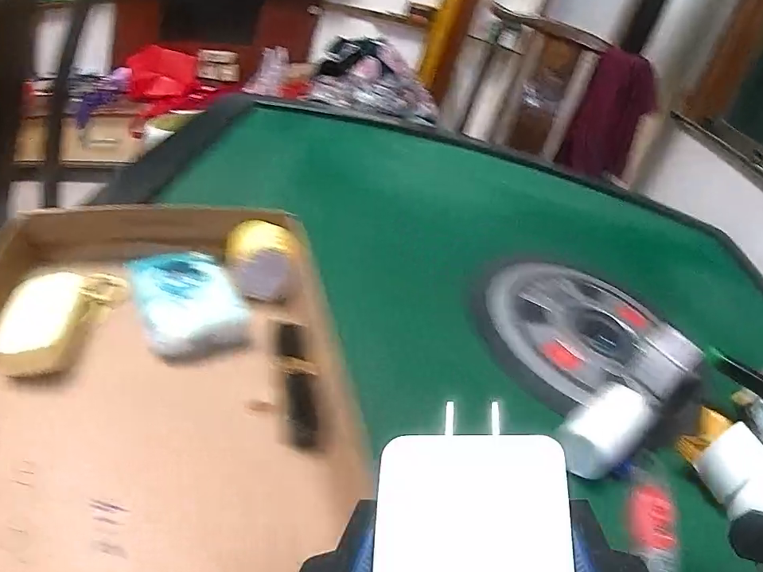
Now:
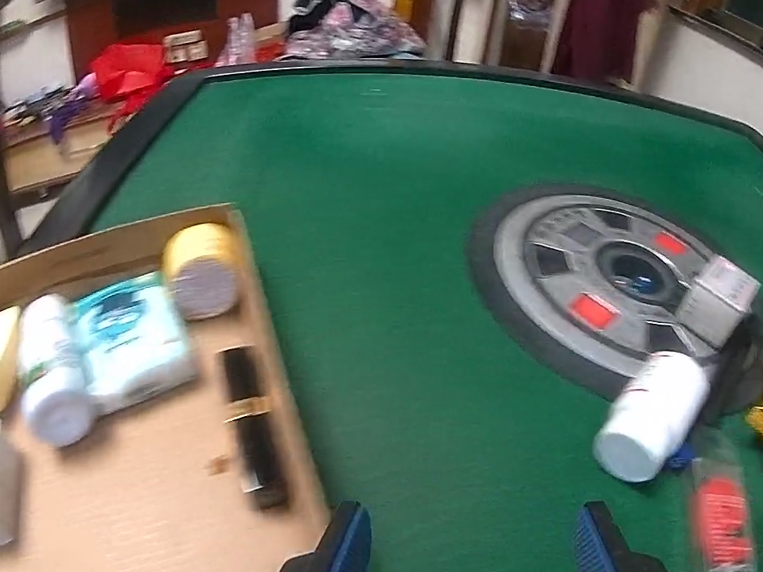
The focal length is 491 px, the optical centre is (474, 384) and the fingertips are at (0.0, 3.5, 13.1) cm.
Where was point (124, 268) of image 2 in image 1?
[189, 242]
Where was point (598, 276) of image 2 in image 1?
[569, 330]
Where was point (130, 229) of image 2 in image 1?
[199, 212]
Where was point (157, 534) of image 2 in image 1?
[199, 451]
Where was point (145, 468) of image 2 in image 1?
[194, 399]
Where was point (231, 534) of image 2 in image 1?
[270, 461]
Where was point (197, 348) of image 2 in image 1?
[249, 318]
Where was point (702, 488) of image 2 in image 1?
[638, 490]
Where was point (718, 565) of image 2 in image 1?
[649, 548]
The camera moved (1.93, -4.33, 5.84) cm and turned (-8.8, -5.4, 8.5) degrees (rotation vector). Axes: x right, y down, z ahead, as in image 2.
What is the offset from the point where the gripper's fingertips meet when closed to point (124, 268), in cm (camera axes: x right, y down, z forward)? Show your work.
In image 1: (189, 242)
Lens distortion: too large to triangulate
Depth ~ 21.7 cm
Right of the camera ~ -19.5 cm
Down from the camera ~ -6.5 cm
From the fingertips = (right, down, depth) - fingertips = (-19.5, -6.5, 21.7) - (0.0, 3.5, 13.1) = (-19.5, -10.0, 8.6) cm
Between the fingers? no
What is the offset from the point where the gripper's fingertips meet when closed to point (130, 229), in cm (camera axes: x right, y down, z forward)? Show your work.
In image 1: (199, 212)
Lens distortion: too large to triangulate
Depth ~ 20.7 cm
Right of the camera ~ -18.5 cm
Down from the camera ~ -8.4 cm
From the fingertips = (right, down, depth) - fingertips = (-18.5, -8.4, 20.7) - (0.0, 3.5, 13.1) = (-18.5, -11.9, 7.6) cm
Between the fingers? no
